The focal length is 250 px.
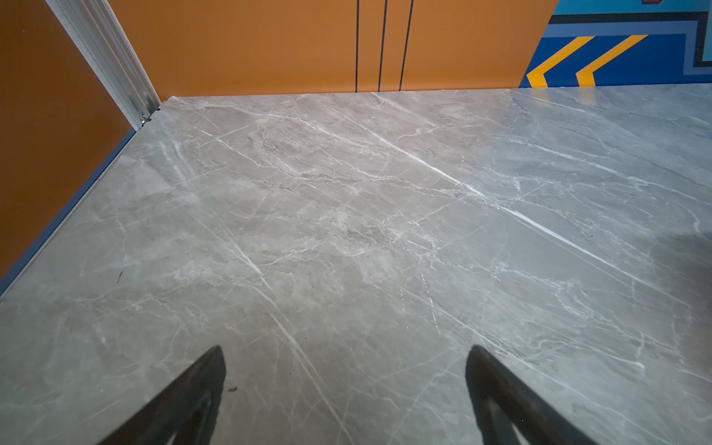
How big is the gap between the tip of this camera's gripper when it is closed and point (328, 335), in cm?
7.9

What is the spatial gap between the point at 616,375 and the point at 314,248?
21.3 cm

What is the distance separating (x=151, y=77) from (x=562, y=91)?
2.124ft

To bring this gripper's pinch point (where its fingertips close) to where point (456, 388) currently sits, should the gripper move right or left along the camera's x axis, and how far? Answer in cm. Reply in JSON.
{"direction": "right", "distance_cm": 6.5}

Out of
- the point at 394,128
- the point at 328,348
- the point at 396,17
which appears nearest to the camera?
the point at 328,348

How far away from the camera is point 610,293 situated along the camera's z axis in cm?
18.5

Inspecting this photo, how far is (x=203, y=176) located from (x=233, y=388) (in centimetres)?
20.3

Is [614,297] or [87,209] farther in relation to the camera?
[87,209]

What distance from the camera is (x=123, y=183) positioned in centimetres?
26.4

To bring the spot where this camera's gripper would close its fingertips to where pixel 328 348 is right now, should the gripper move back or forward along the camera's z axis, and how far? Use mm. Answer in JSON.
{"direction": "forward", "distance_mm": 69}

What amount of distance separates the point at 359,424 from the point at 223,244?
0.162 m

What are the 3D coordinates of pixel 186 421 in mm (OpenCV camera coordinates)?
(-47, 54, 71)

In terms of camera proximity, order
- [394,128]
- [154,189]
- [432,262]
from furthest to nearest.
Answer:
[394,128] → [154,189] → [432,262]

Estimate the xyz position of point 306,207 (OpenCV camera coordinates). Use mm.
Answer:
(-42, -10, 240)

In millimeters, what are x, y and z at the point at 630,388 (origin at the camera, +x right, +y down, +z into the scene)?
(167, 94, 148)

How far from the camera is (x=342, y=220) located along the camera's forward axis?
0.231 metres

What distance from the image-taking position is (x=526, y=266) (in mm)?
199

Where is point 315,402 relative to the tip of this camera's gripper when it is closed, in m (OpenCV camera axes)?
(-0.019, 0.049, 0.051)

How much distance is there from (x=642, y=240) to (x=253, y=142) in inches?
15.66

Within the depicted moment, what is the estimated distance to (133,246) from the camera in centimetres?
21.5

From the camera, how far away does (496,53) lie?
392 millimetres

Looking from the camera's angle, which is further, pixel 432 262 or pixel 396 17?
pixel 396 17

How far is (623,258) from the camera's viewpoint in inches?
8.01

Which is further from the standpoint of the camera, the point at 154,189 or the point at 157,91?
the point at 157,91

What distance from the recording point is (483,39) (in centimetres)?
37.7

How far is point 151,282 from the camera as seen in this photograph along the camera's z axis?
0.635 ft

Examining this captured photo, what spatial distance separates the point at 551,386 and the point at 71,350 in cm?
30.5
